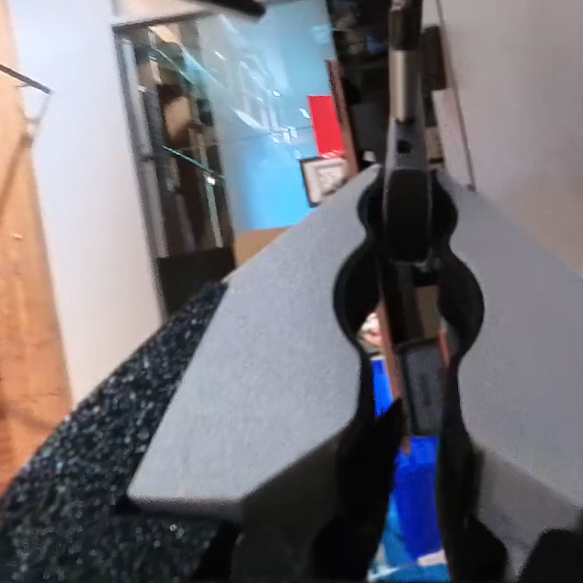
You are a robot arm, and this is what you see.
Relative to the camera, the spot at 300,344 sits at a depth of 8.7 centimeters.
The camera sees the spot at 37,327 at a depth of 422.8 centimeters.
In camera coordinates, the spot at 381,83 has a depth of 395.6 centimeters.
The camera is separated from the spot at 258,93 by 408.5 centimeters.
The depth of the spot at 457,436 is 7.2 centimeters.
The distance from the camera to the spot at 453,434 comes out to 7.3 centimeters.
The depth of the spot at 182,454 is 7.5 centimeters.
